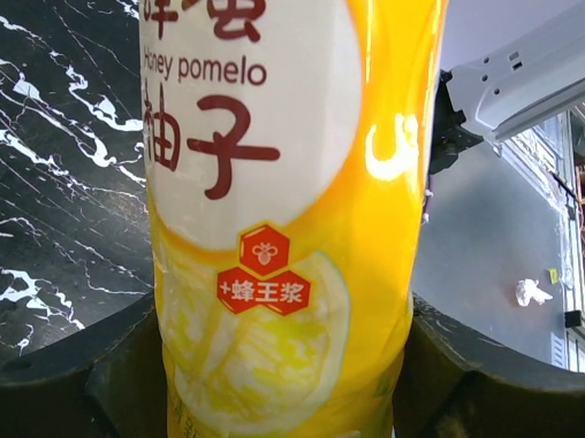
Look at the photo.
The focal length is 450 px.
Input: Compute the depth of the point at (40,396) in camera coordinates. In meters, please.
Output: 0.059 meters
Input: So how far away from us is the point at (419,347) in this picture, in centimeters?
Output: 9.7 centimeters
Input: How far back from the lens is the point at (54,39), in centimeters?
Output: 38.9 centimeters
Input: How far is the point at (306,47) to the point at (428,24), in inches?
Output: 0.8 inches
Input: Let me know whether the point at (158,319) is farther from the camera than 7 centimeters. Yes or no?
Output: yes
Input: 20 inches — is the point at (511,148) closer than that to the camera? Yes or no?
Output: no
